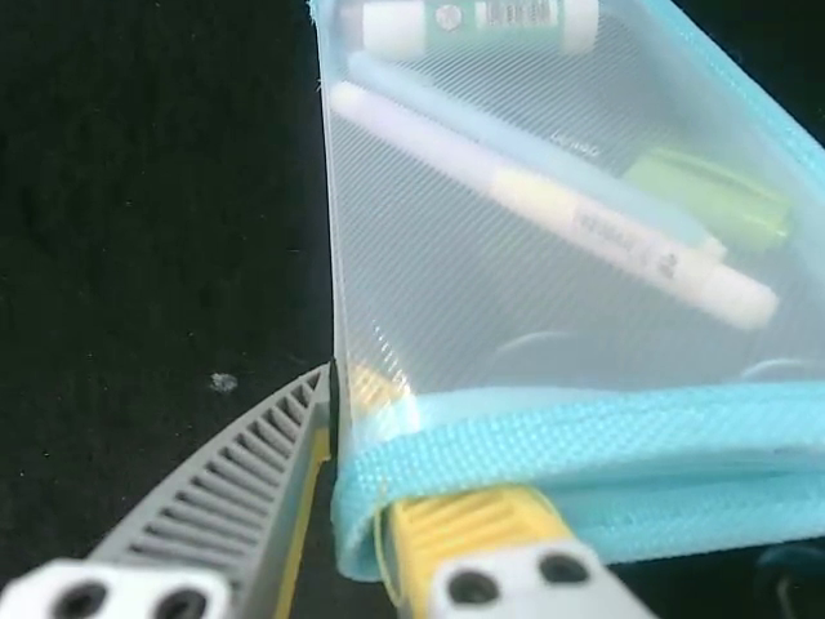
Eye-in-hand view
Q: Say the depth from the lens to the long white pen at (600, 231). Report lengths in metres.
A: 0.179 m
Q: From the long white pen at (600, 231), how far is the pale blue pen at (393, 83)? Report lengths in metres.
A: 0.107 m
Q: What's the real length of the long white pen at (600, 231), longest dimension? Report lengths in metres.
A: 0.166 m
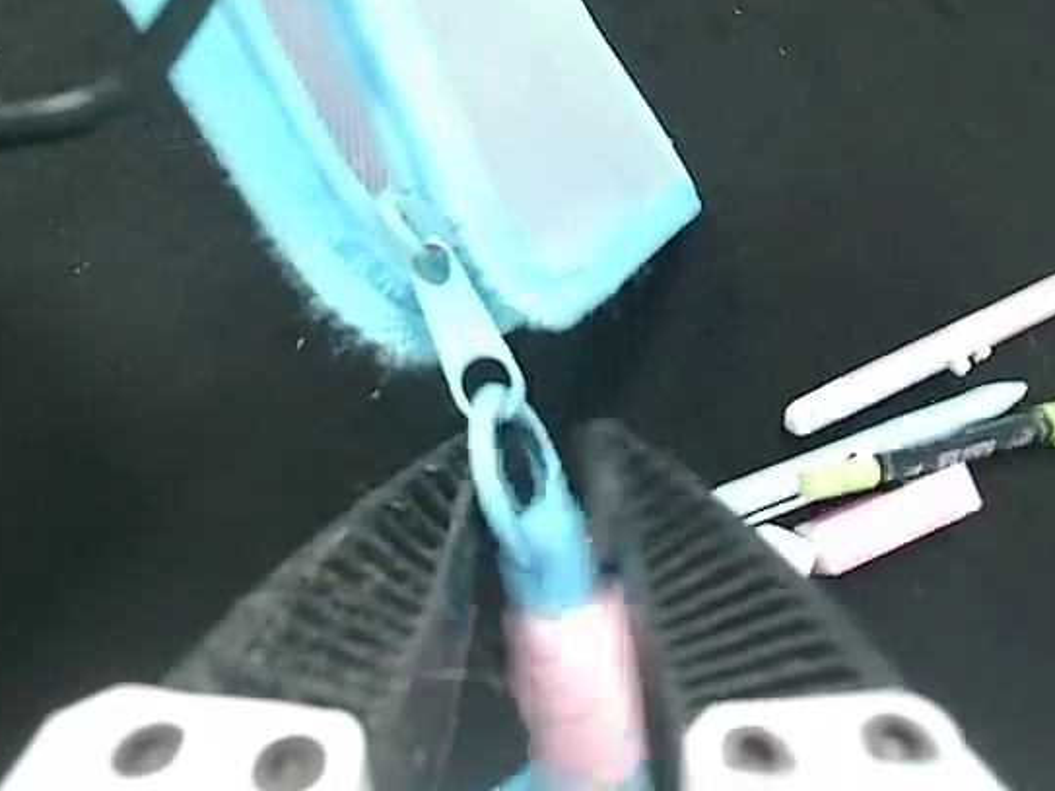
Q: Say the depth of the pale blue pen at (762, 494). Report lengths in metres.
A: 0.268 m
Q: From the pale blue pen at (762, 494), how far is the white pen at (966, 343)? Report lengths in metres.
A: 0.090 m
